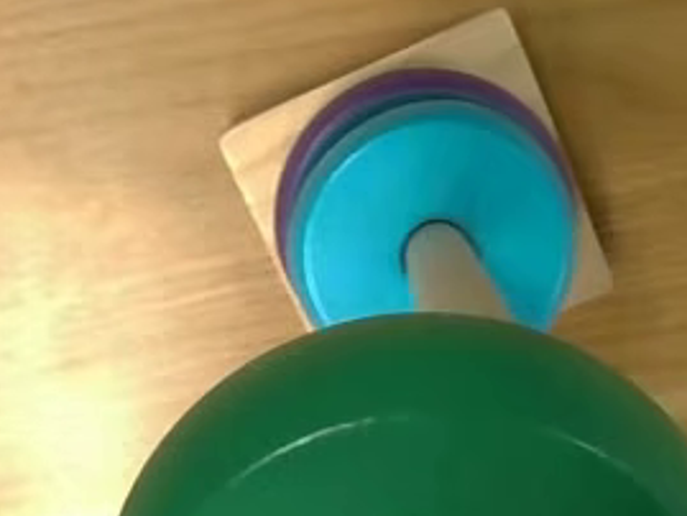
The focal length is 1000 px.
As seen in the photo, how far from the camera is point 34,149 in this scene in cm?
28.9

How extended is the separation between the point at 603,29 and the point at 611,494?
0.228m

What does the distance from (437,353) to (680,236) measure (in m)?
0.233

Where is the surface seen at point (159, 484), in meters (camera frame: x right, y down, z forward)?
(-0.015, 0.019, 0.084)

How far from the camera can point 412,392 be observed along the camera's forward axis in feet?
0.257

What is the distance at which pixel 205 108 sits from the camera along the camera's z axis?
0.942 ft

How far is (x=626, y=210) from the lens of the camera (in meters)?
0.293

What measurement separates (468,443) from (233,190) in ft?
0.727

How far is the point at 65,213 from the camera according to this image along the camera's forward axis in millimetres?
293

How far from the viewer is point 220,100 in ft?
0.941

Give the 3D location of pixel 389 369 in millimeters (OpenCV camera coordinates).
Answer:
(4, 9, 80)

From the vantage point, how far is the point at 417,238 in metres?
0.224

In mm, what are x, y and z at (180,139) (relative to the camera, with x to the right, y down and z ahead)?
(-45, -33, 289)

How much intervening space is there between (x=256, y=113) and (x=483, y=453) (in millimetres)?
221

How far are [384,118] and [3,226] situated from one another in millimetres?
125

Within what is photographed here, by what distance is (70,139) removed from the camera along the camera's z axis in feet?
0.947

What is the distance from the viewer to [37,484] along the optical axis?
30.8cm

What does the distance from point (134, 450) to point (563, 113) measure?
0.534 feet

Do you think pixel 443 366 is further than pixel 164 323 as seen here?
No
